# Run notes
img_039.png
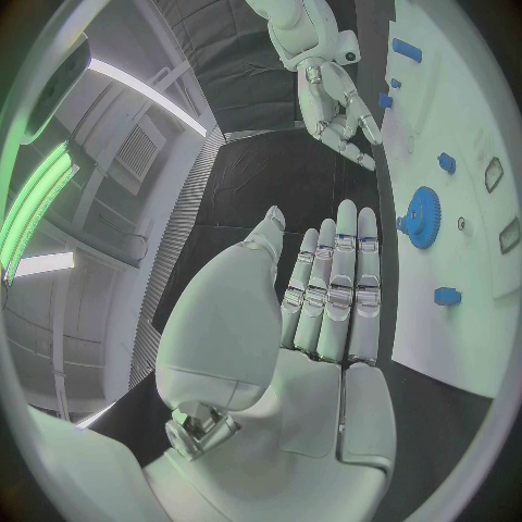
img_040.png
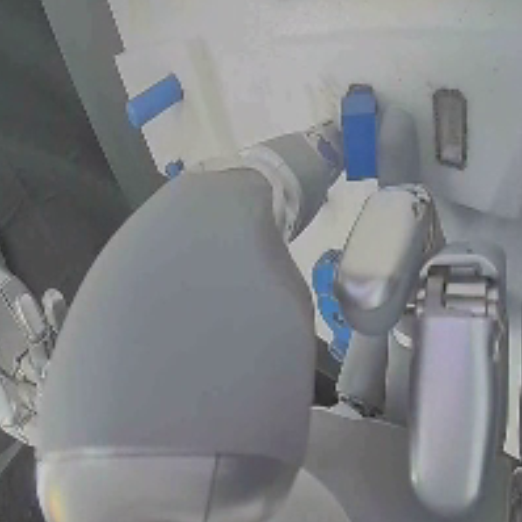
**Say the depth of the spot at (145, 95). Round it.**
Approx. 0.2 m

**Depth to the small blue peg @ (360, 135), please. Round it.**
Approx. 0.1 m

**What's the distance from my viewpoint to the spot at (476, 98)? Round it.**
Approx. 0.1 m

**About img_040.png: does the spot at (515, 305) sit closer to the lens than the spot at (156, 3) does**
Yes

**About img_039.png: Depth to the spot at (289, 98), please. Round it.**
Approx. 0.9 m

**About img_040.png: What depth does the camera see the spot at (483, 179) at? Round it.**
Approx. 0.1 m

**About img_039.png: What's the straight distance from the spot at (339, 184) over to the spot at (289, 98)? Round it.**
Approx. 0.8 m

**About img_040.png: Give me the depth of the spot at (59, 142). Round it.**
Approx. 1.1 m

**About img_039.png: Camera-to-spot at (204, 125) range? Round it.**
Approx. 1.9 m

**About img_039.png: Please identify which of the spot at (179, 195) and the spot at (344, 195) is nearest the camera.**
The spot at (344, 195)

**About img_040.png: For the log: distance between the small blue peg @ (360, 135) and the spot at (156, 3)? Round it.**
Approx. 0.2 m

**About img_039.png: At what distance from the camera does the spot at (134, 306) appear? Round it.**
Approx. 1.3 m

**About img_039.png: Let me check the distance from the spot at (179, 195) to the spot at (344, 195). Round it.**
Approx. 1.8 m

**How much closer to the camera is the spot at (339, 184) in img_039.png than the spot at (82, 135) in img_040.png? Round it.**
0.4 m

